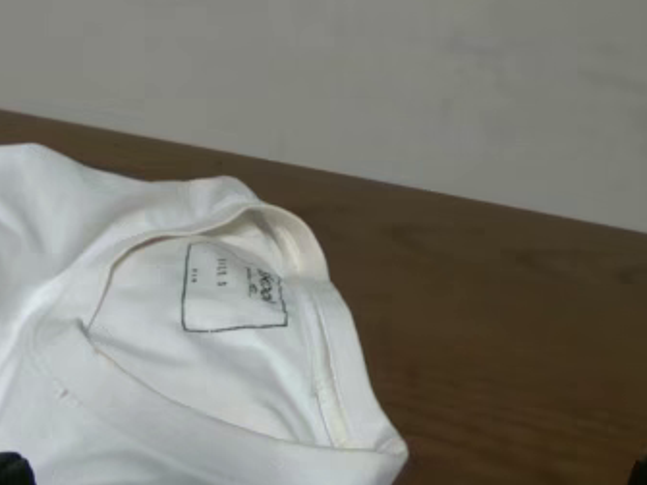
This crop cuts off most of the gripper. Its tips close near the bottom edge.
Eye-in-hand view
In this picture, how far from the camera is the white T-shirt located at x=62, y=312 in millimeters? Digits only. 236
hand lined up w/ the white T-shirt to within 50 millimetres? no
